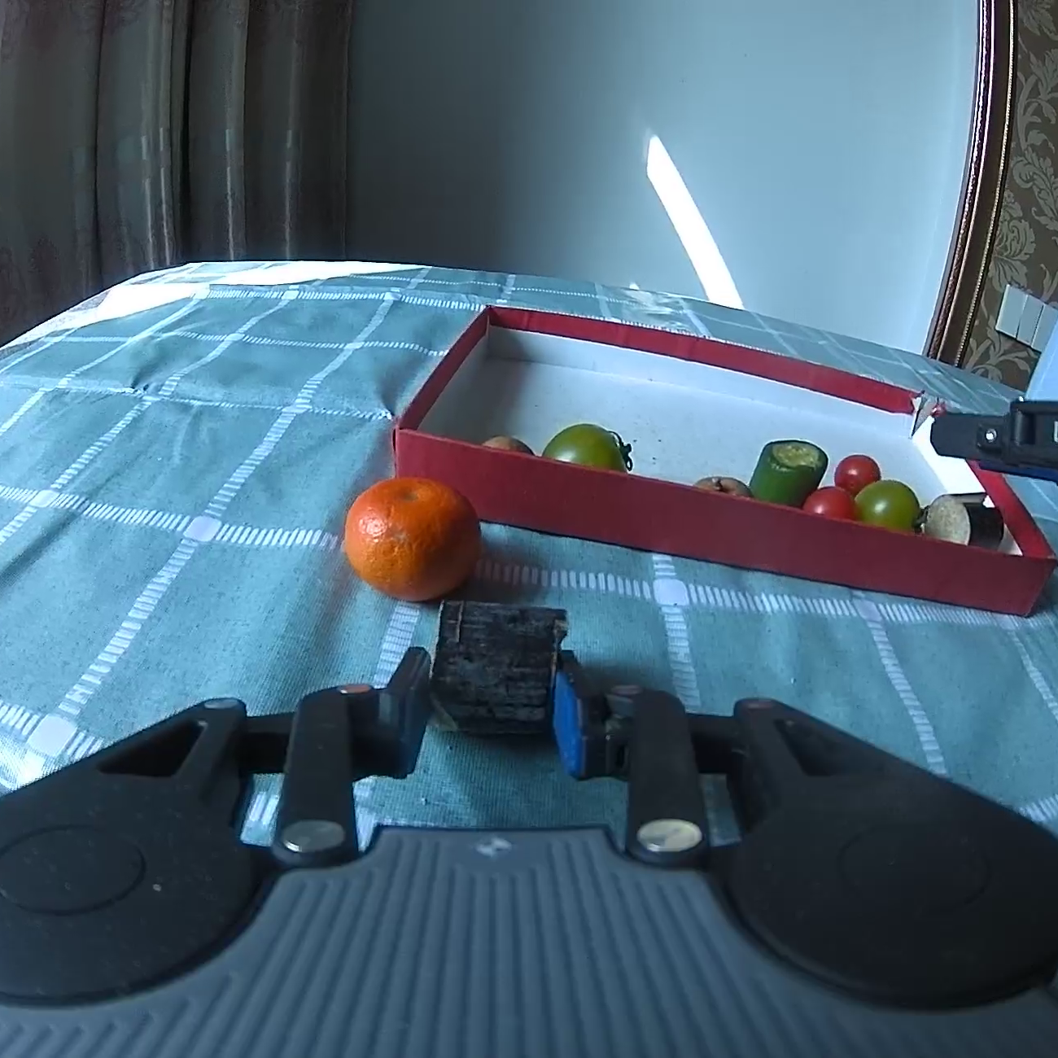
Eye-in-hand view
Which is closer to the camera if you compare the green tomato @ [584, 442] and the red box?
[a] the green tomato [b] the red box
[a]
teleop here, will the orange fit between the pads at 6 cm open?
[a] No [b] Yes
[b]
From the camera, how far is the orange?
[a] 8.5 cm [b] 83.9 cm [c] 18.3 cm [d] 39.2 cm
[c]
